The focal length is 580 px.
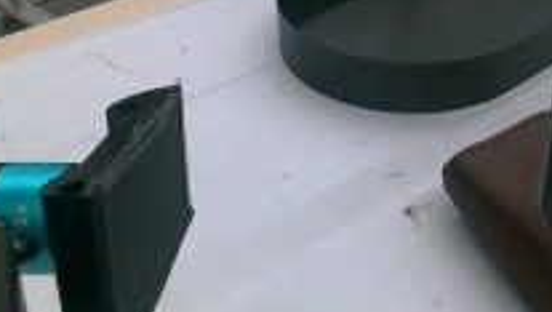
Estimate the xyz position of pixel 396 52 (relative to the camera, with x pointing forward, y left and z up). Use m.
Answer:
(0.330, -0.070, 0.061)

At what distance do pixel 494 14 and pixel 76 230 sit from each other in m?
0.341

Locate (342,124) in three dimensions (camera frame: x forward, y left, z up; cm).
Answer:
(29.0, -3.4, 1.6)

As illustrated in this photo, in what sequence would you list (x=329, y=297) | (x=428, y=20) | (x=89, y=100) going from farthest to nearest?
(x=428, y=20) → (x=89, y=100) → (x=329, y=297)

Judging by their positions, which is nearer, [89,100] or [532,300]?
[532,300]

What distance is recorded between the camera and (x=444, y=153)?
0.265 m

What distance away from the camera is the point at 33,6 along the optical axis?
1.753 metres

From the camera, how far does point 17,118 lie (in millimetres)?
317

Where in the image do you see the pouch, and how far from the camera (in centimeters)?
(534, 241), 18.9 centimeters

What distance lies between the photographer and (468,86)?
11.07 inches

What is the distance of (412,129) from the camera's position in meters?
0.281

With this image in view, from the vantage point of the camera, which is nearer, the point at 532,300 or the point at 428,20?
the point at 532,300

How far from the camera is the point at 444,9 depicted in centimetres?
36.5

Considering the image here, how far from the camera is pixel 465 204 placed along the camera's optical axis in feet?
0.709

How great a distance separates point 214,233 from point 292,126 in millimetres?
74

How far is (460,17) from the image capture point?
356 mm

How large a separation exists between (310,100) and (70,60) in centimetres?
15.6

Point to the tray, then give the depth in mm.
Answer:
(476, 1), 370 mm

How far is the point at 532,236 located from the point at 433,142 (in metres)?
0.090
